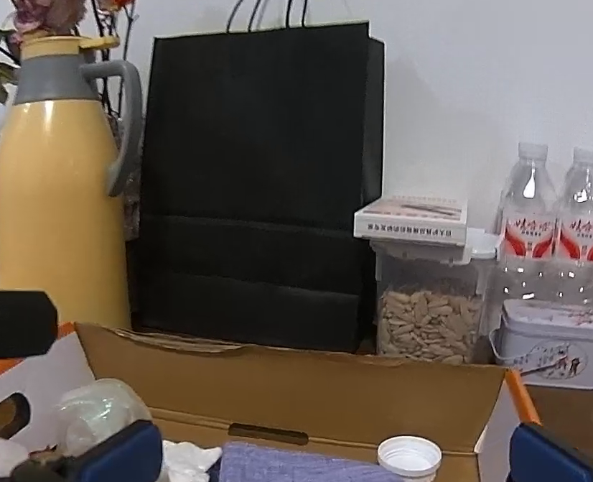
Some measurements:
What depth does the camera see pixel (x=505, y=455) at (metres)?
0.270

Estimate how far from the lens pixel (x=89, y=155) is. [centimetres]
46.2

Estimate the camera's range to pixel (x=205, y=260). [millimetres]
560

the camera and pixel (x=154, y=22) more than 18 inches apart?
Yes

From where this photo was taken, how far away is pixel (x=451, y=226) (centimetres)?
43.5

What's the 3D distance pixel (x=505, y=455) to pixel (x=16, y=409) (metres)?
0.310

